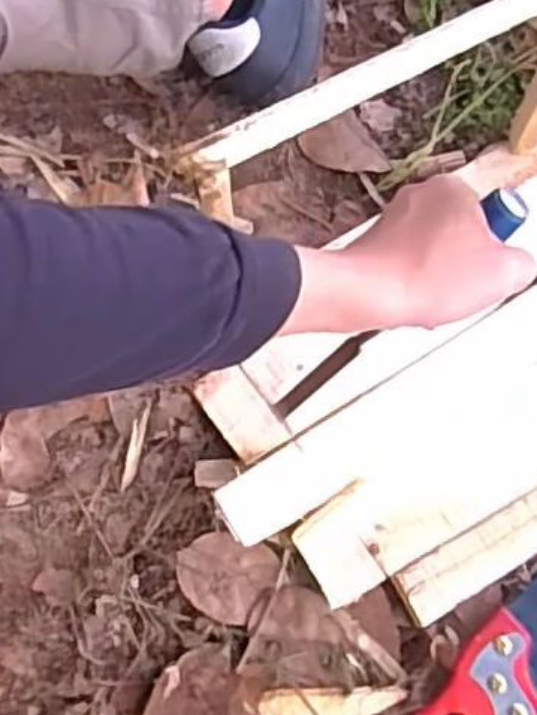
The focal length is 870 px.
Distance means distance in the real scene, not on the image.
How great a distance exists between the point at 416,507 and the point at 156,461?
18.0 centimetres

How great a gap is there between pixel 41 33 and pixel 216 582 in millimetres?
374

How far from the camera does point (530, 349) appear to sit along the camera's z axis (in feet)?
1.953

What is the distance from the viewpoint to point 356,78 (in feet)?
1.345

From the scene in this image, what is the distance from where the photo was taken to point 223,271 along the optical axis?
346 millimetres

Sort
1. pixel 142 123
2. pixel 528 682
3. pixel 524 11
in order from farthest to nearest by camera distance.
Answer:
pixel 142 123 > pixel 528 682 > pixel 524 11

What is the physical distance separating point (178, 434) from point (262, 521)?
8.7cm

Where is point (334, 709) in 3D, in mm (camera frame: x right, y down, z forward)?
(42, 219, 561)

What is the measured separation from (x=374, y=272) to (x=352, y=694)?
0.967 feet

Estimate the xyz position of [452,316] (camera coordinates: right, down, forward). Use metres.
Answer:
(0.091, -0.020, 0.427)

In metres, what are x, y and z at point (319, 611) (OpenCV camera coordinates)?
(0.034, 0.165, 0.584)

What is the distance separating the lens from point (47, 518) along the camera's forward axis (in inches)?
23.91

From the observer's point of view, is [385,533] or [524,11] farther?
[385,533]

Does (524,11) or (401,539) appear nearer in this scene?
(524,11)

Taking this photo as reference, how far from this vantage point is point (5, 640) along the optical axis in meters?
0.577

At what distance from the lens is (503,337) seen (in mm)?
597

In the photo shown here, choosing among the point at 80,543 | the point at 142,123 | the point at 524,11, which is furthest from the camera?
the point at 142,123

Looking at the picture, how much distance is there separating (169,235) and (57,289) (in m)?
0.058

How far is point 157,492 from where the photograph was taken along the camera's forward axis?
0.609m

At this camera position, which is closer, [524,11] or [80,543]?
[524,11]

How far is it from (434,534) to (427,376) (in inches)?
4.10

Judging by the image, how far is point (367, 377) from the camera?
59.3 cm

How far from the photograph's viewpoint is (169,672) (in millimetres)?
561
